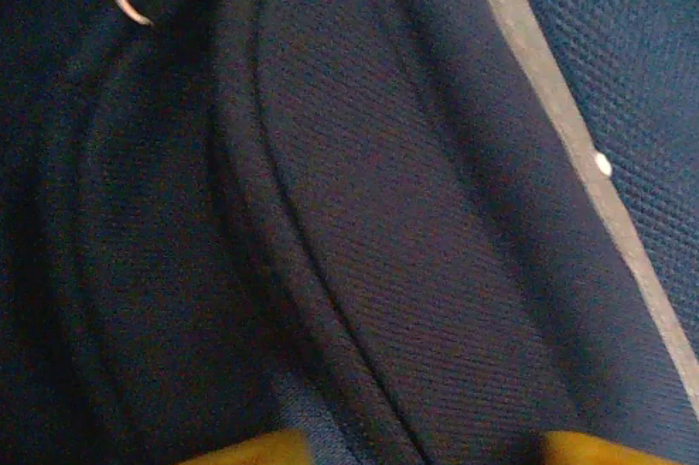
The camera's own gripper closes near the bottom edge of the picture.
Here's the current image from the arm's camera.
Lining up with the dark navy fabric backpack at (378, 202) — what's the left/right and up/down move for the gripper in inches? Answer in a sentence. For a straight-on approach to the dark navy fabric backpack, shift the end effector 0.3 inches to the left and 1.6 inches up.
Along the gripper's pointing direction, how far is the fingertip plane from the dark navy fabric backpack in inches? Answer in a sentence. In the pointing direction, the distance still to close between the jaws and the dark navy fabric backpack is 0.4 inches.
